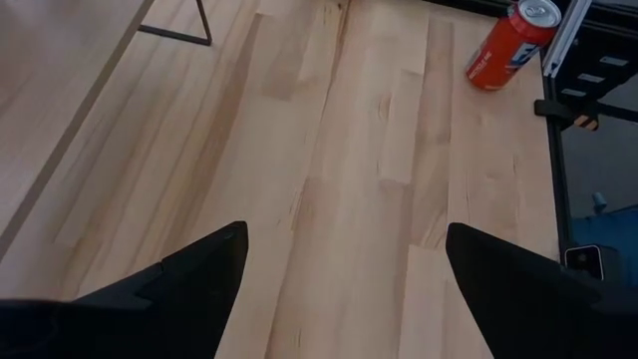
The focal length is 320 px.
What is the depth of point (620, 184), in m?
1.461
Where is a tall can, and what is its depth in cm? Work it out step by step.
Pixel: (523, 31)
Endpoints: (494, 27), (530, 58)
Apparent size = √((530 − 494)² + (58 − 27)²) = 48 px
True size ≈ 6.3 cm
Depth = focal length × true size ÷ apparent size = 320 × 6.3 ÷ 48 = 42.0 cm
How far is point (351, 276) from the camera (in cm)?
37.1
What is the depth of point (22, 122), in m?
0.247
